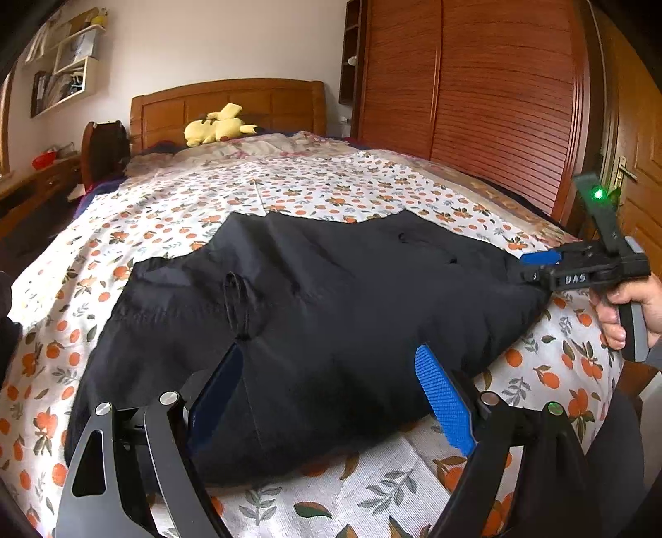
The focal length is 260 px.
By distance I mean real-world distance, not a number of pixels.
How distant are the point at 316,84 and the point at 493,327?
6.983 feet

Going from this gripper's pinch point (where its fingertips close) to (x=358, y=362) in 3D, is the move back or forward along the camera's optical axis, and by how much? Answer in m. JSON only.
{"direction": "forward", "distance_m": 0.024}

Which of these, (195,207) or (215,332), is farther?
(195,207)

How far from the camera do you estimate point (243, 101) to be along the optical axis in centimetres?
141.6

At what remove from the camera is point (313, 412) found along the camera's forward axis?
12.6 cm

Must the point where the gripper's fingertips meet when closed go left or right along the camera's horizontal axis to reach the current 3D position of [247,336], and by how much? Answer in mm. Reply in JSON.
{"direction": "left", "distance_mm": 60}

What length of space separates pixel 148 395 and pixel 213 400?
3.77 inches

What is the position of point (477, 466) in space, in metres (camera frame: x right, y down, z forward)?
(0.037, 0.047, 0.042)

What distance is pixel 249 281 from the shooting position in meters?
0.230

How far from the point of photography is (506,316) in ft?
0.604

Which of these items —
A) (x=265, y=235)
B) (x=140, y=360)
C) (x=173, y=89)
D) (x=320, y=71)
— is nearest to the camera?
(x=140, y=360)

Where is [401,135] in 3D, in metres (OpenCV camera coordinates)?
(0.396, -0.789, 1.212)

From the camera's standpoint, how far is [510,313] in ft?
0.612

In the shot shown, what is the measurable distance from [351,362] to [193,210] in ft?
1.655

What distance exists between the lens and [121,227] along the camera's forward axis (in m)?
0.405

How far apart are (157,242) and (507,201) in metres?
0.892

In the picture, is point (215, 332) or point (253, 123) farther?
point (253, 123)

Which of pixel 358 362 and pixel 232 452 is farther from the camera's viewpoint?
pixel 358 362

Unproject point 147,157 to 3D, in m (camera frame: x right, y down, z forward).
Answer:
(-1.082, -0.713, 1.096)

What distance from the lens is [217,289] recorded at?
0.221 meters

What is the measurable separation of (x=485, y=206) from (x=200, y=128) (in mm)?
1587

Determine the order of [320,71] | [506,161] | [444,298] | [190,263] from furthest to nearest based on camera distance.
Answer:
[320,71] > [506,161] > [190,263] > [444,298]

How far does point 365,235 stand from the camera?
314 millimetres

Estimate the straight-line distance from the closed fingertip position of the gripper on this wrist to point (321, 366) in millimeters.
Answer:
29

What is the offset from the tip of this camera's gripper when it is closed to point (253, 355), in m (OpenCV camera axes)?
(-0.051, 0.017, 0.028)

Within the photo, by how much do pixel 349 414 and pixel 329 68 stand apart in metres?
2.315

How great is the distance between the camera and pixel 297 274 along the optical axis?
24.8cm
